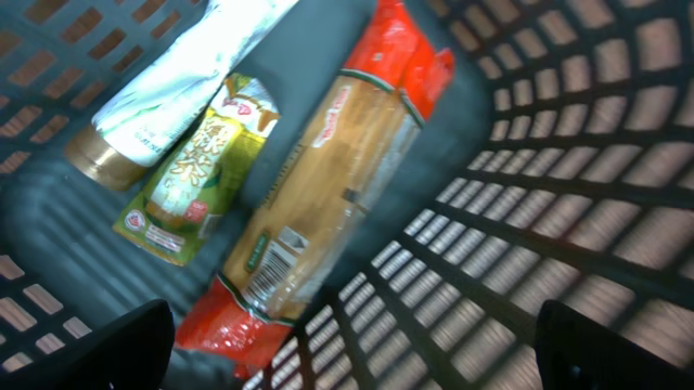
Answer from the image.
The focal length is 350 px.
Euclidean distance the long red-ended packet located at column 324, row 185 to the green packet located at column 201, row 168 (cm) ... 8.3
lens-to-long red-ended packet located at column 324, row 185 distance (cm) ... 24.6
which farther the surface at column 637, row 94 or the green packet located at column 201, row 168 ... green packet located at column 201, row 168
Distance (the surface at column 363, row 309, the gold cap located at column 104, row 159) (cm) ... 19.7
